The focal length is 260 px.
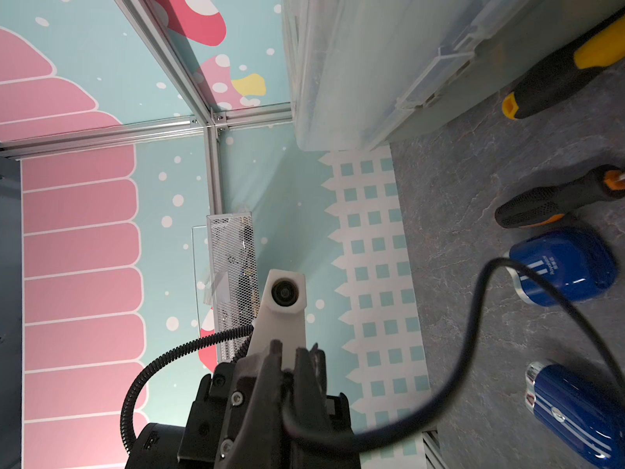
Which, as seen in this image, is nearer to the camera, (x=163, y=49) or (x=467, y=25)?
(x=467, y=25)

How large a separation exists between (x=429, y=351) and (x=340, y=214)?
0.327m

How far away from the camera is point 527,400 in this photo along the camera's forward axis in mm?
285

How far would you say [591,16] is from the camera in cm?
19.7

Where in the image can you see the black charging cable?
(361, 439)

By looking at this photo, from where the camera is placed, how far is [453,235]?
42.2cm

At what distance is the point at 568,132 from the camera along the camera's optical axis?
0.811 feet

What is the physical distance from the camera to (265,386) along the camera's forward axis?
0.251 ft

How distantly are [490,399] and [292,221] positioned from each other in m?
0.459

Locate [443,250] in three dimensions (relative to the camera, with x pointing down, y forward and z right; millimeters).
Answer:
(23, 453, 209)

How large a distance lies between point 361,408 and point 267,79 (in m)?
0.720

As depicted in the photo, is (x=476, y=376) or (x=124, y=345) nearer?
(x=476, y=376)

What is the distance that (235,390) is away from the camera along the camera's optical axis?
15.3 cm

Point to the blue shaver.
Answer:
[564, 264]

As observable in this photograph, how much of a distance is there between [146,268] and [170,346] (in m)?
0.187

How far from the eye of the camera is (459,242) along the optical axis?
0.411 m

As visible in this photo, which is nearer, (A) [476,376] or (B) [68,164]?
(A) [476,376]

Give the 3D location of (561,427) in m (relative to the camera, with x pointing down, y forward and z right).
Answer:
(0.153, 0.254, 0.210)

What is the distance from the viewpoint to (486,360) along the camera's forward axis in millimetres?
387
